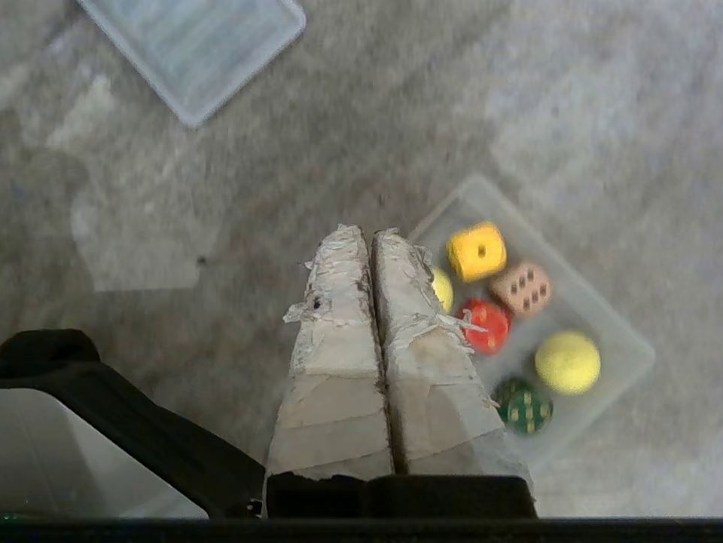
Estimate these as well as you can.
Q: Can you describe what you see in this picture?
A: My closed, tape-wrapped gripper fingers are above a mottled grey surface, with a clear plastic container of colourful dice and yellow balls on the right and part of another clear container at the top left.
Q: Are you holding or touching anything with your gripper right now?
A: No, my fingers are closed together and don't appear to be holding anything.
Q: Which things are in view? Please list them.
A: I see two clear plastic containers, a yellow die, a pinkish-brown die, a red die, a green patterned object, two yellow balls, and my gripper fingers.
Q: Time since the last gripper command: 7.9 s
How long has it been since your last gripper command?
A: It has been 7.9 seconds since my last gripper command.
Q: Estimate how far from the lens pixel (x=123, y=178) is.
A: 0.550 metres
